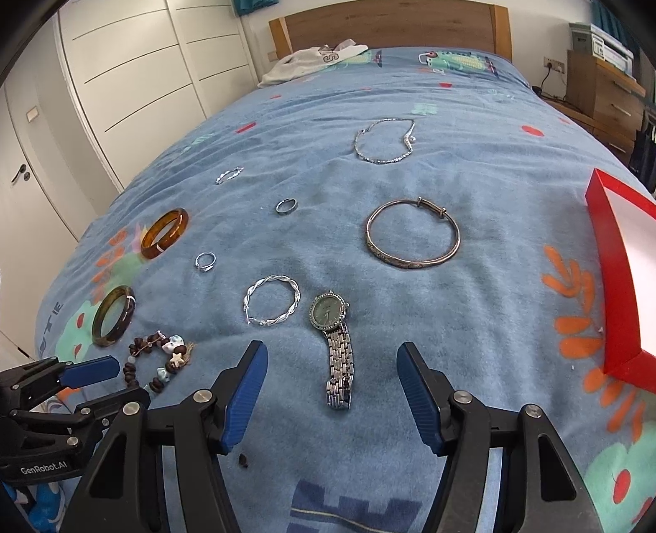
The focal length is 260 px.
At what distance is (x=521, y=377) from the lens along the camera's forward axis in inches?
3.77

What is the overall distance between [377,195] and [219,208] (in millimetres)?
170

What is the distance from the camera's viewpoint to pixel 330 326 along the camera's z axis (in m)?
0.14

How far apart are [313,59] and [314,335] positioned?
1444mm

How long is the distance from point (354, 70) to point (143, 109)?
1026mm

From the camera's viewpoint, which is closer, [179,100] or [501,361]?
[501,361]

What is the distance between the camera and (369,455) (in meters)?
0.10

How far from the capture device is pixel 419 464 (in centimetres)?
8.6

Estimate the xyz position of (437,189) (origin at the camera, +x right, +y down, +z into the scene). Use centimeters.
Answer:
(9.3, -6.7, 20.1)

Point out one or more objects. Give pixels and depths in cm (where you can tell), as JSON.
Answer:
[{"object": "wooden headboard", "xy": [389, 24]}, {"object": "plain silver bangle", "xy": [412, 234]}, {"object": "twisted silver bangle", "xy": [271, 306]}, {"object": "silver watch", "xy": [333, 328], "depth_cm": 14.3}, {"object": "silver chain", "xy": [384, 140]}, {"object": "red-rimmed box", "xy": [619, 286]}]

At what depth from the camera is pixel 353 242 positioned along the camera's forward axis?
183 millimetres

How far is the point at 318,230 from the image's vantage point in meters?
0.20

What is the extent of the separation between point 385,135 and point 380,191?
0.14 metres

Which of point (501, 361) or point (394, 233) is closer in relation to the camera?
point (501, 361)

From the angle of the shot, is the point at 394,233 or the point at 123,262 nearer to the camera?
the point at 394,233

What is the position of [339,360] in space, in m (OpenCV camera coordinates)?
(0.006, 0.050, 0.130)

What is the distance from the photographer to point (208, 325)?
16.7 cm

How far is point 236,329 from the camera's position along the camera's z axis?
0.16 metres
